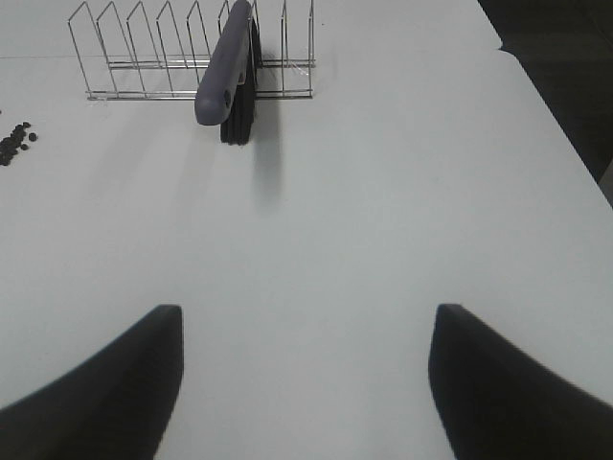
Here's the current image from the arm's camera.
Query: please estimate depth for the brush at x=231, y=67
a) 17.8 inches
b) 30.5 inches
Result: a) 17.8 inches
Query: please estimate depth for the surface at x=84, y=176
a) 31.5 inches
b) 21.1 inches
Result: b) 21.1 inches
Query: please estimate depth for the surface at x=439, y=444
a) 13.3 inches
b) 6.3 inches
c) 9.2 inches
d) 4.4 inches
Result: a) 13.3 inches
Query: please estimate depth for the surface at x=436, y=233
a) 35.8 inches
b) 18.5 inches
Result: b) 18.5 inches
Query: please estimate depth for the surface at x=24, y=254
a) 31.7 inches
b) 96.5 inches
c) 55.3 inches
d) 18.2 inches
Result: d) 18.2 inches
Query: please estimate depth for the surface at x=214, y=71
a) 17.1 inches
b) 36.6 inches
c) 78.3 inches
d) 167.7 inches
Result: a) 17.1 inches
